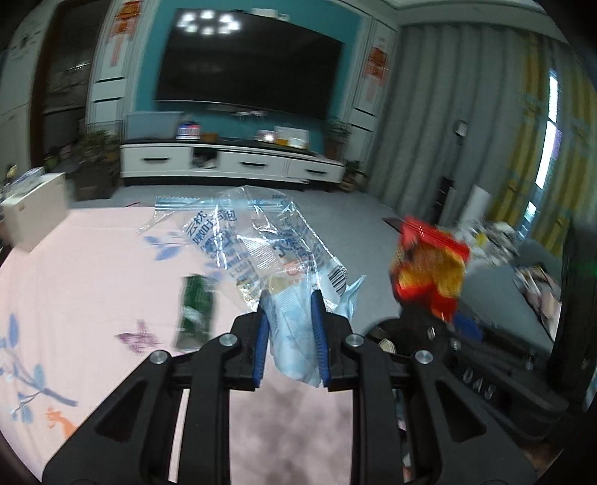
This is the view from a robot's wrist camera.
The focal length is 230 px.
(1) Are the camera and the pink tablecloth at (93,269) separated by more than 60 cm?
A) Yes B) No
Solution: B
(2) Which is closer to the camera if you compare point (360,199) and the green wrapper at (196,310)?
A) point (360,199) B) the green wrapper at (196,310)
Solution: B
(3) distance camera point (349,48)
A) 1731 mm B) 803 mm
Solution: A
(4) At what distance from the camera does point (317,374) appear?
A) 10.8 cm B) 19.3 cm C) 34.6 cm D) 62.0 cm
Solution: A
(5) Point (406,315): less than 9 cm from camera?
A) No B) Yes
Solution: A
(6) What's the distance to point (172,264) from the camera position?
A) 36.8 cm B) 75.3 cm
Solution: A
